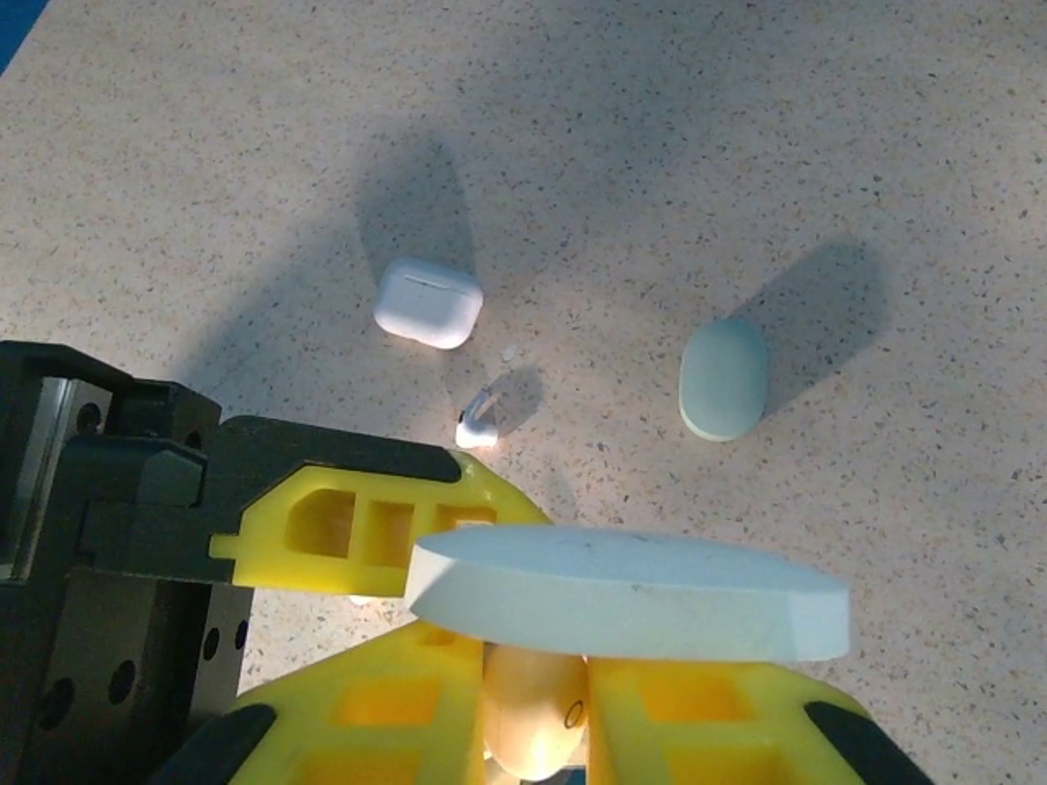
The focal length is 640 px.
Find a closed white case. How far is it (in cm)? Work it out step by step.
Position in the image: (429, 303)
Opposite edges: (380, 287), (477, 318)
Size in pixels = √((477 - 380)² + (318 - 287)²) = 102 px
Physical size ≈ 5.7 cm
Depth = focal length · physical size / size in pixels = 640 · 5.7 / 102 = 35.8 cm
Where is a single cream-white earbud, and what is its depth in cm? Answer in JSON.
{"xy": [532, 735], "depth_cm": 8.1}
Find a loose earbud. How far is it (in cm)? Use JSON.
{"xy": [478, 427], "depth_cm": 33.8}
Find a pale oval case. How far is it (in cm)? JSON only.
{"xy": [723, 378], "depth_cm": 30.6}
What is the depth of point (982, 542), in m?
0.295
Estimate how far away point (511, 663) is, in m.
0.082
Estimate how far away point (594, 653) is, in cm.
6.8
